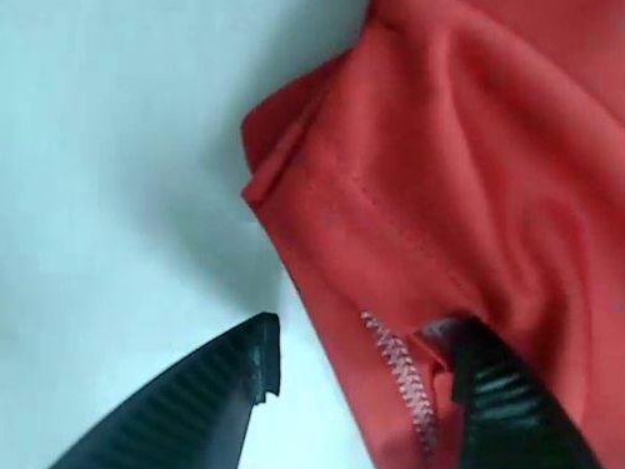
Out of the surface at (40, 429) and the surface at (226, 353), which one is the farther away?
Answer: The surface at (40, 429).
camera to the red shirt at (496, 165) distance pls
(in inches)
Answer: Approx. 4.4 in.
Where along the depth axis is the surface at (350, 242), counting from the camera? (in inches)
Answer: Approx. 4.4 in.
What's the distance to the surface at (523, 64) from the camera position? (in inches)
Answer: Approx. 4.2 in.
